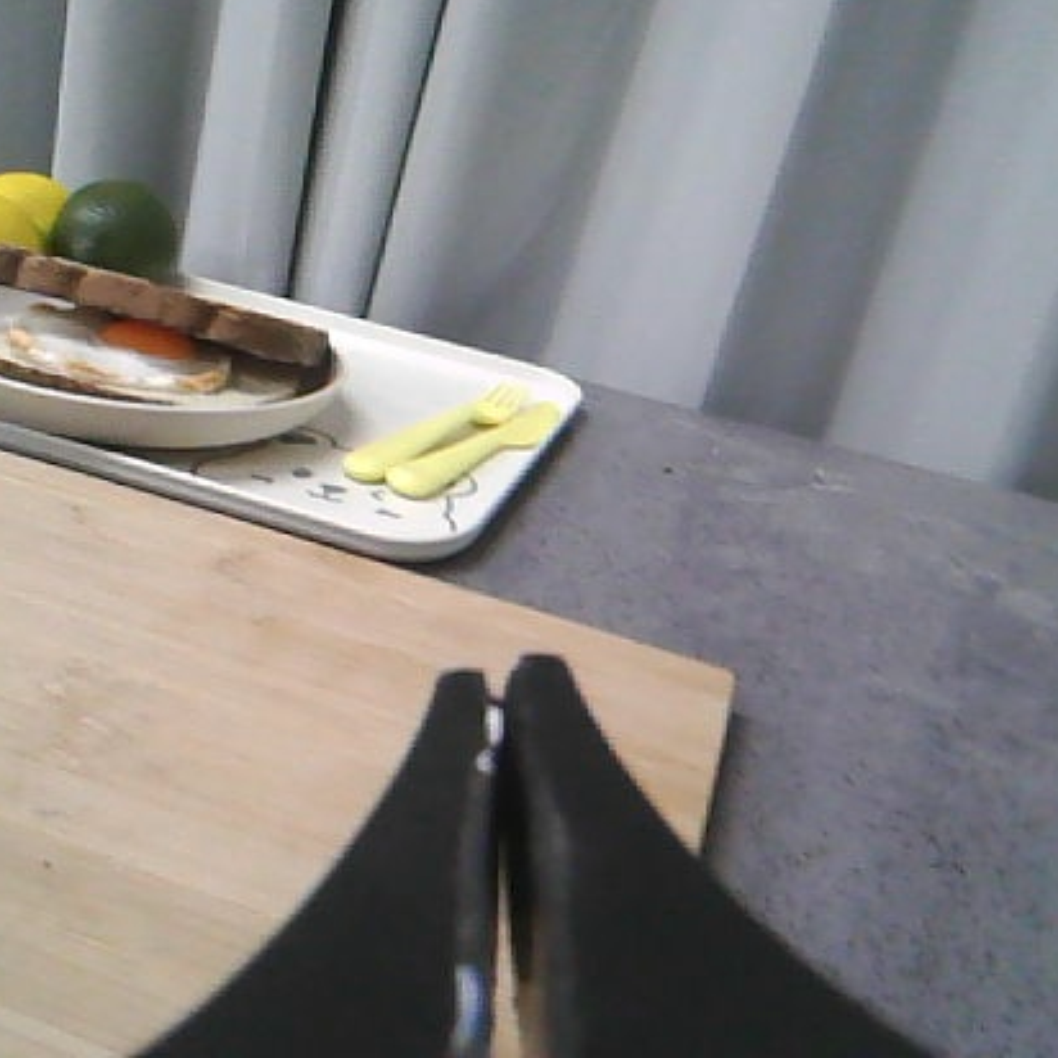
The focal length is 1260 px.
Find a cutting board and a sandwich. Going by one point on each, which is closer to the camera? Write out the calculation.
Cutting board: pixel (32, 743), depth ≈ 32.5 cm
Sandwich: pixel (134, 340), depth ≈ 57.1 cm
Comparison: 32.5 < 57.1
Closer to the camera: cutting board
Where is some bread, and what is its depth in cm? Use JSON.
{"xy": [237, 327], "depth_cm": 55.6}
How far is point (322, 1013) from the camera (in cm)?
6.4
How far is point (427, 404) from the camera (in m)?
0.661
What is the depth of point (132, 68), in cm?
82.2
